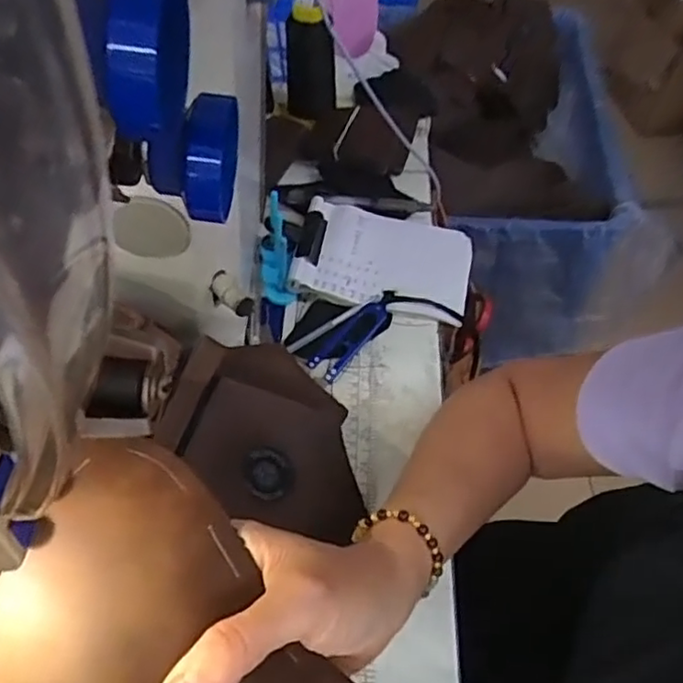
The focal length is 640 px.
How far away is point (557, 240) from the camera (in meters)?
0.806

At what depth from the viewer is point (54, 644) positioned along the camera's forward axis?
0.670 ft

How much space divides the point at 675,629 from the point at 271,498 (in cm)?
21.8

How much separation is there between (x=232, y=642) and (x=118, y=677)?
0.120 feet

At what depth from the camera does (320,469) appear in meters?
0.409

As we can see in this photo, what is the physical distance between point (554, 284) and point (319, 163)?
0.381 metres

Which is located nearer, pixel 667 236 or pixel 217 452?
pixel 217 452

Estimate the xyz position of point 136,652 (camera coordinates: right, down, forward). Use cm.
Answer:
(-6.7, 10.1, 20.9)

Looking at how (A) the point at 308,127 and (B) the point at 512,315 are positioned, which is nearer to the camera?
(A) the point at 308,127

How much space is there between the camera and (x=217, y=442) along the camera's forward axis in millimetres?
384

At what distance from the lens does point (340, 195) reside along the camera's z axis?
1.878ft

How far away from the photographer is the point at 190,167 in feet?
0.368

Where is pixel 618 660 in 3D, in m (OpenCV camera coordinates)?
(0.126, 0.145, 0.292)

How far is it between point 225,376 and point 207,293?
71 mm

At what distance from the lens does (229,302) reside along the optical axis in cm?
43.0

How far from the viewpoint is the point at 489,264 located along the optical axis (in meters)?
0.829

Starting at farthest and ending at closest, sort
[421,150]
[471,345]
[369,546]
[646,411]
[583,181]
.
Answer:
[583,181] → [421,150] → [471,345] → [646,411] → [369,546]

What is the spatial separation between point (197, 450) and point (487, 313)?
0.987ft

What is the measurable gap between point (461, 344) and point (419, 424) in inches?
5.38

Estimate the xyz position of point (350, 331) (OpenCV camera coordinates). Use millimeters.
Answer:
(7, -8, 503)

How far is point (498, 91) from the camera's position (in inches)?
38.35

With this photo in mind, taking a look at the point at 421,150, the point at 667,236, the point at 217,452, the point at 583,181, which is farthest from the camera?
the point at 583,181

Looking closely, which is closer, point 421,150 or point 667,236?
point 421,150
